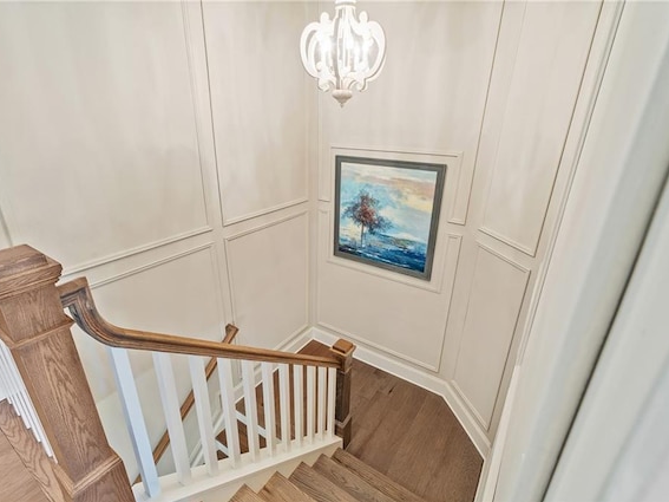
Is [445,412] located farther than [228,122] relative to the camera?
Yes

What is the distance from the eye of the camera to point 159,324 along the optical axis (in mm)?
2260

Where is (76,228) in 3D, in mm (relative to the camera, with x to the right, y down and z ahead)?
(-1374, -119, 1742)

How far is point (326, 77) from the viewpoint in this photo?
1.83 meters

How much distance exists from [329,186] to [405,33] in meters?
1.33

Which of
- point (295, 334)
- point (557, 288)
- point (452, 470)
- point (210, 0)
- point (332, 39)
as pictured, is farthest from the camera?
point (295, 334)

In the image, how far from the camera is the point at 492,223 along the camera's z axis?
7.76 ft

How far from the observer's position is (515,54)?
2072 mm

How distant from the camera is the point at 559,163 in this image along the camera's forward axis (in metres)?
1.85

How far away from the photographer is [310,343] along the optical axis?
12.8 feet

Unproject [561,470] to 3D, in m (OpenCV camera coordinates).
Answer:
(0.21, 0.21, 0.33)

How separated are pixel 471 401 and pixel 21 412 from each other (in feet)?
9.38

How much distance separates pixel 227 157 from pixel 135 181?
0.71 meters

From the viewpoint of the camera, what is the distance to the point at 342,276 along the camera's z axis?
3.50 meters

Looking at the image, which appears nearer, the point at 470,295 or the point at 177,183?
the point at 177,183

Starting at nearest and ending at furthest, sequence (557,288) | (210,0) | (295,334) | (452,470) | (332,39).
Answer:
(557,288)
(332,39)
(210,0)
(452,470)
(295,334)

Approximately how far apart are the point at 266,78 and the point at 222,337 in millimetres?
2119

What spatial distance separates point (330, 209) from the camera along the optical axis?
3.30m

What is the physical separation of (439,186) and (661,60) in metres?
2.53

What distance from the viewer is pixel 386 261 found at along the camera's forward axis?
314 cm

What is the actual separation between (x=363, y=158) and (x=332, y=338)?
2008mm

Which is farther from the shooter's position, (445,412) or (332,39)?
(445,412)

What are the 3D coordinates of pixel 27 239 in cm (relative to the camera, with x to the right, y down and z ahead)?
(-149, -6, 158)
